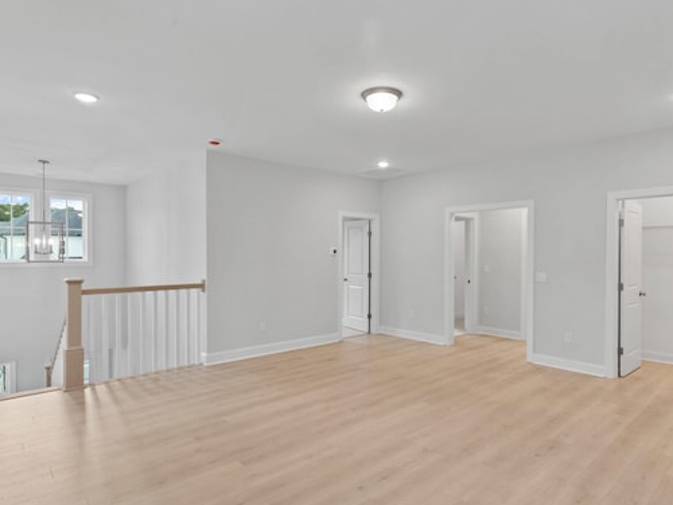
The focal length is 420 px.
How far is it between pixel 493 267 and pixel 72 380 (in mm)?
6188

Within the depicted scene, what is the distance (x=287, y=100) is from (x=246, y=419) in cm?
272

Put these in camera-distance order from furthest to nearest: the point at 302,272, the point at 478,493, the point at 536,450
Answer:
the point at 302,272 → the point at 536,450 → the point at 478,493

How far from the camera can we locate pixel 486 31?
244 centimetres

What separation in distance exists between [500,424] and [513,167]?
11.3 feet

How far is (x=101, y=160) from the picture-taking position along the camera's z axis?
6.22m

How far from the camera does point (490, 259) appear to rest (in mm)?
7281

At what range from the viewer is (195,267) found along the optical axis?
5739 millimetres

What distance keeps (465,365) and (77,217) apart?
7300 millimetres

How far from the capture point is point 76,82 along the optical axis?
335 cm

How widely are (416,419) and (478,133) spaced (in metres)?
3.01

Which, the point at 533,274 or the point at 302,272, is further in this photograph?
the point at 302,272

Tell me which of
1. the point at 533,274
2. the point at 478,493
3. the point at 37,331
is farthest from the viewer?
the point at 37,331

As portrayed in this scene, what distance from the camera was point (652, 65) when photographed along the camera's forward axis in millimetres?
2782

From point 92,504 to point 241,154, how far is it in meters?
4.17

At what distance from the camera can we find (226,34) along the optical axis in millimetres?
2589

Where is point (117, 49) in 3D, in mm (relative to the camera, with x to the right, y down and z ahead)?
(-1372, -1281, 2796)

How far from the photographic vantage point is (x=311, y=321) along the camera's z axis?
642cm

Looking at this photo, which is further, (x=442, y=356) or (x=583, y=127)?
(x=442, y=356)

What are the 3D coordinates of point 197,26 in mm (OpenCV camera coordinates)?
(-789, -1291, 2502)

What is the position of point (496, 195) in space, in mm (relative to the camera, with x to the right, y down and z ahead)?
(2185, -769, 5627)

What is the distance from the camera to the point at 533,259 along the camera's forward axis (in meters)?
5.19
